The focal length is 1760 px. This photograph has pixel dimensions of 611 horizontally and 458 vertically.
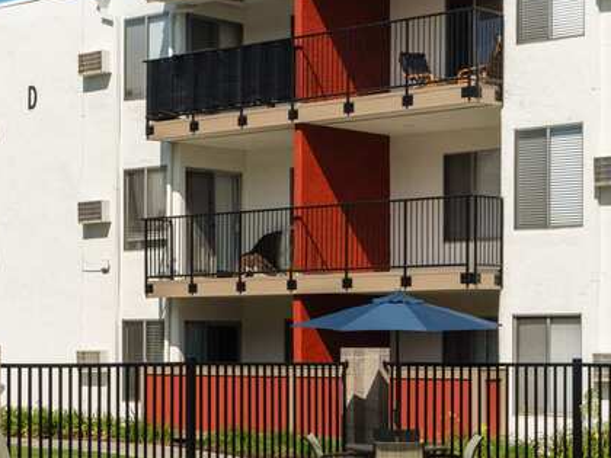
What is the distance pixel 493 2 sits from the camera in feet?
101

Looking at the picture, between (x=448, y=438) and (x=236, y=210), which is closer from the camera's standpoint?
(x=448, y=438)

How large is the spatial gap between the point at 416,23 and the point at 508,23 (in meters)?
3.59

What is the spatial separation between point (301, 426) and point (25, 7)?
1875 centimetres

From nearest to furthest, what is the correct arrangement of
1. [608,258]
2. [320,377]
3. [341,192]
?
[320,377] < [608,258] < [341,192]

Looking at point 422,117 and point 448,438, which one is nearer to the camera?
point 448,438

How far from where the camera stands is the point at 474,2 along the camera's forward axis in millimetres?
31029

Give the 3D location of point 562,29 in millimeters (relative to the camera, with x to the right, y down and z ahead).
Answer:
(4066, -3158, 27768)

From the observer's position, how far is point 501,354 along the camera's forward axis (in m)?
28.2

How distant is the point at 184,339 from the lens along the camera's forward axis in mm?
34466

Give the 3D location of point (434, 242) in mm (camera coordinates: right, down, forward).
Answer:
(2290, 233, 31252)

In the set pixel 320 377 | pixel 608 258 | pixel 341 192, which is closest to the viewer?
pixel 320 377

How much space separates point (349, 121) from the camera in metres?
30.9

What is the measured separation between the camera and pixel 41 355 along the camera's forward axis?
3688 centimetres

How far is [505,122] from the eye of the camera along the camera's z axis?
1119 inches

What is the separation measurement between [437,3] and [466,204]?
13.7 ft

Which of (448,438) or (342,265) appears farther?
(342,265)

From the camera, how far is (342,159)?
105ft

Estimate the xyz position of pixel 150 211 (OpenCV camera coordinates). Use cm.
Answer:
(-308, -35, 3510)

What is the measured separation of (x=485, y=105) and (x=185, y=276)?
788 cm

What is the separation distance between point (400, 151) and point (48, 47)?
8.74 metres

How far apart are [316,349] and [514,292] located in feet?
14.7

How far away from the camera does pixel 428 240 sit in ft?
103
